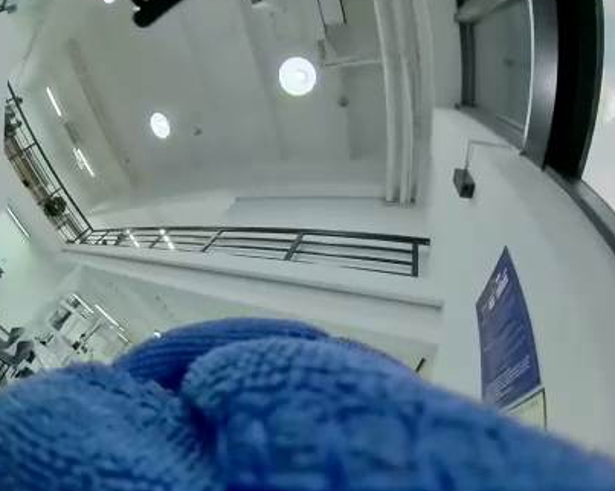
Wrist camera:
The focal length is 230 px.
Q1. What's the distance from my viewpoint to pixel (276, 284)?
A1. ~6.3 ft

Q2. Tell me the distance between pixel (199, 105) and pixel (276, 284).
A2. ~13.0 ft

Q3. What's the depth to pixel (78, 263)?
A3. ~9.9 ft

